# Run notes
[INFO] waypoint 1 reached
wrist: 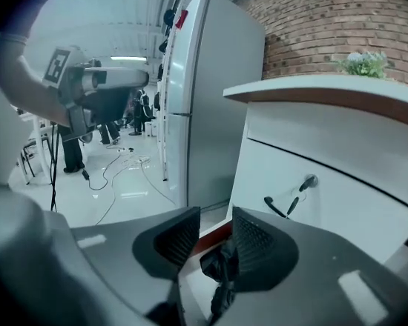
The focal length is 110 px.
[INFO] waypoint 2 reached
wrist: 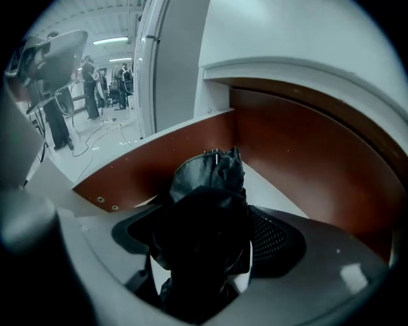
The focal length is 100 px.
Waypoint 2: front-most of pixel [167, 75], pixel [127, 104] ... Pixel [167, 75]
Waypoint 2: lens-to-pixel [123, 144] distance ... 77.3 centimeters
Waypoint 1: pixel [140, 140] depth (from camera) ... 252.0 centimeters
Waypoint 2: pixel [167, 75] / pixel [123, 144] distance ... 80.3 centimeters
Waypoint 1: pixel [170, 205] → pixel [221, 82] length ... 94.2 centimeters
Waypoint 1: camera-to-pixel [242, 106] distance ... 63.8 centimeters
